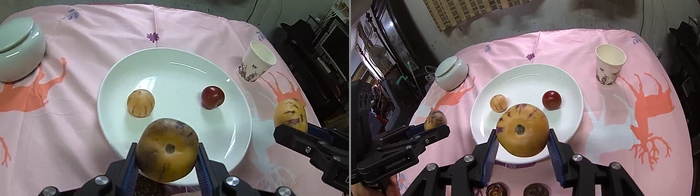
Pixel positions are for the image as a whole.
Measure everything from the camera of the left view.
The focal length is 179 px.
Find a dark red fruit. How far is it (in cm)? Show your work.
Position in the image: (213, 97)
Endpoints: (212, 85), (212, 109)
Size in the image = 109 - 85 = 24 px
Physical size: about 4.1 cm
Distance from the camera = focal length * physical size / size in the image = 179 * 4.1 / 24 = 30.6 cm
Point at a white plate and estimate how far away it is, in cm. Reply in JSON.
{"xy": [181, 68], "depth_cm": 35.4}
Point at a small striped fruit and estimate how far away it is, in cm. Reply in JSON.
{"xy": [141, 103], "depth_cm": 25.8}
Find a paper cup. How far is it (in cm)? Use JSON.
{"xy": [257, 61], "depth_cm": 33.5}
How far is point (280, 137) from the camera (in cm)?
13.6
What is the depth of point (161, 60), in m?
0.346
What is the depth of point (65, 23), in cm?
35.3
